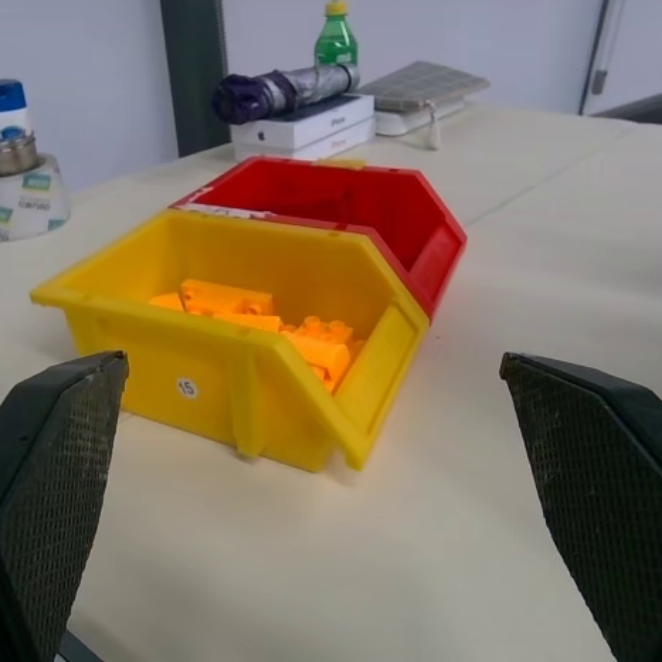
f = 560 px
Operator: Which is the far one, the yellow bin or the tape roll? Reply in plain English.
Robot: The tape roll sits farther back.
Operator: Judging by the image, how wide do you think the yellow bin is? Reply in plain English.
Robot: 180 millimeters, roughly.
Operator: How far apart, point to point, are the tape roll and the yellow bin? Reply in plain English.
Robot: roughly 376 millimeters
